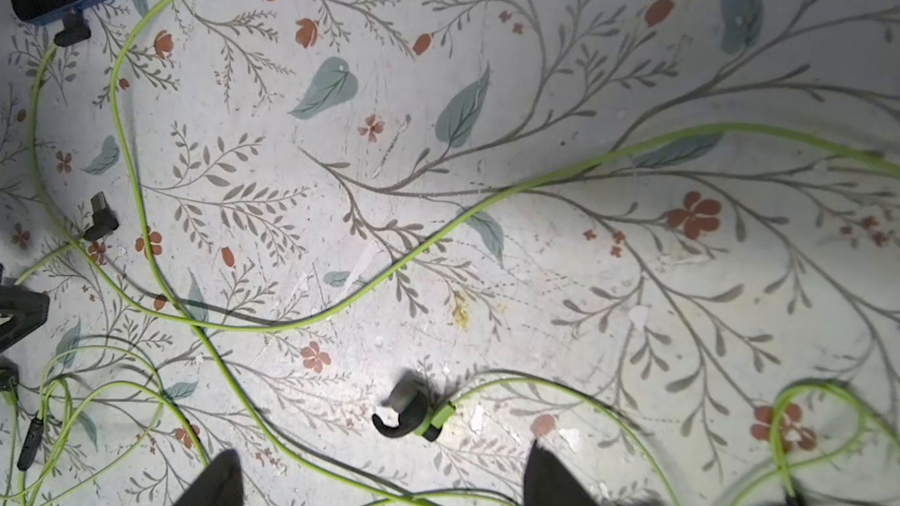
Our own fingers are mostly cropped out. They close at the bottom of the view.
Side offset from my fingertips to the small plug seen at (104, 226), in metres? -> left by 0.148 m
How much more forward travel do the fingers need to be level with the small plug seen at (104, 226), in metres? -> 0.140 m
